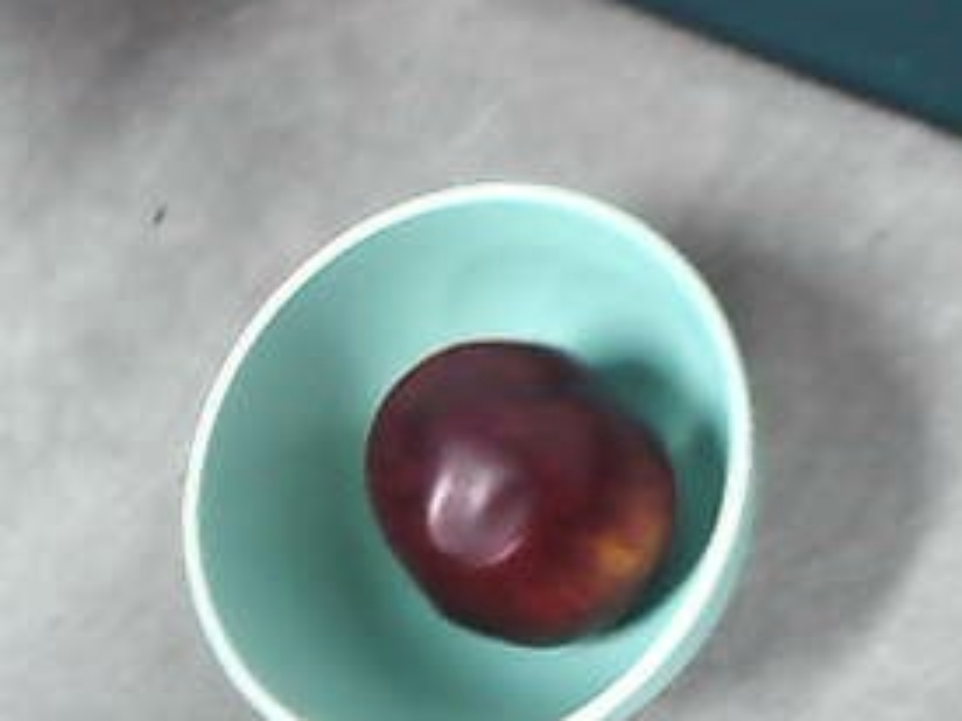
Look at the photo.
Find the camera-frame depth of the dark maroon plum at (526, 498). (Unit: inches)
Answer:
11.7
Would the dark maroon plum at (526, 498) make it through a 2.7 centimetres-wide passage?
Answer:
no
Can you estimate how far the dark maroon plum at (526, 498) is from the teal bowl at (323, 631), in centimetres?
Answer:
6.7
